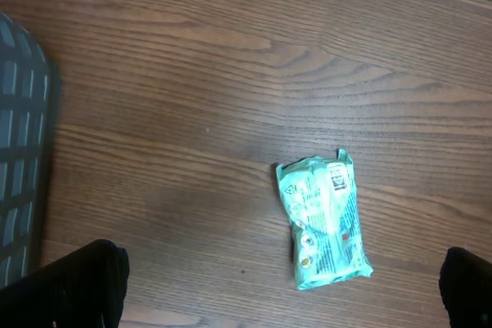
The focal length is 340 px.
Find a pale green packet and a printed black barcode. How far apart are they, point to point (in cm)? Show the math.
Pale green packet: at (317, 181), depth ≈ 32.1 cm
Printed black barcode: at (335, 170), depth ≈ 32.5 cm
Gap across the image ≈ 2.1 cm
Depth gap = 32.5 − 32.1 = 0.4 cm
Total distance = √(gap across the image² + depth gap²) = √(2.1² + 0.4²) = 2.1 cm
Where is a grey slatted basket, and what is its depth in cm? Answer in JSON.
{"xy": [1, 75], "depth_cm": 21.8}
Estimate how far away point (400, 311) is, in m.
0.356
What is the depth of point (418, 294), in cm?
35.8
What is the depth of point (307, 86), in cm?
34.4
